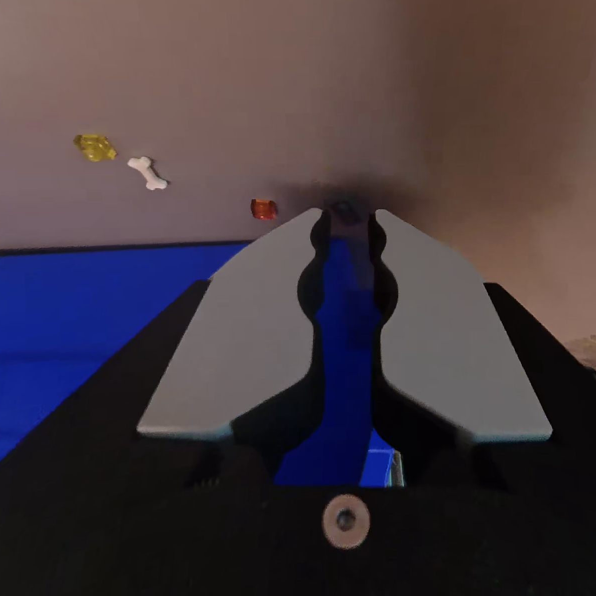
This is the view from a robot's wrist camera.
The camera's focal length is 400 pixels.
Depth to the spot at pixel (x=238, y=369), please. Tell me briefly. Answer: It's 0.077 meters away.
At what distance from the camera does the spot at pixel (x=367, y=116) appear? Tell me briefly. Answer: Looks like 0.103 meters.
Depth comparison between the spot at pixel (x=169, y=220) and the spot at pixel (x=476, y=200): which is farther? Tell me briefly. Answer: That would be the spot at pixel (x=169, y=220).
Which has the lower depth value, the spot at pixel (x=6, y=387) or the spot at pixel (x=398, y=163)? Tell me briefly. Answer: It looks like the spot at pixel (x=398, y=163) is nearer.
